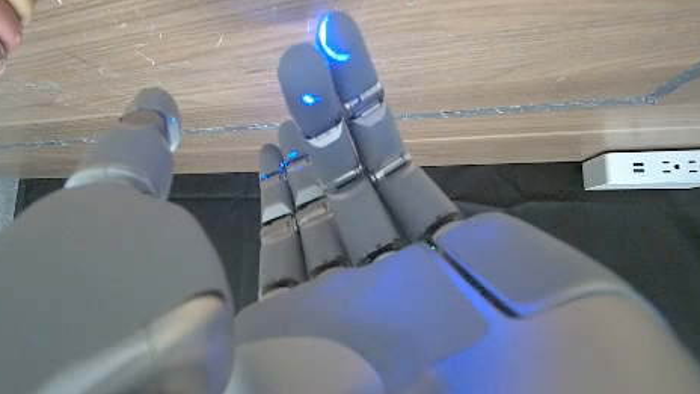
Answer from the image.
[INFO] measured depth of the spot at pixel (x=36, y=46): 232 millimetres
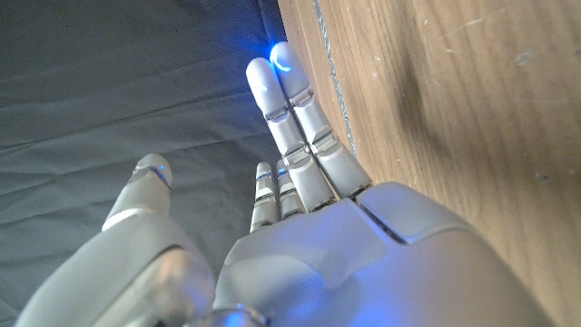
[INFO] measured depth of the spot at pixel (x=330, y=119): 332 millimetres
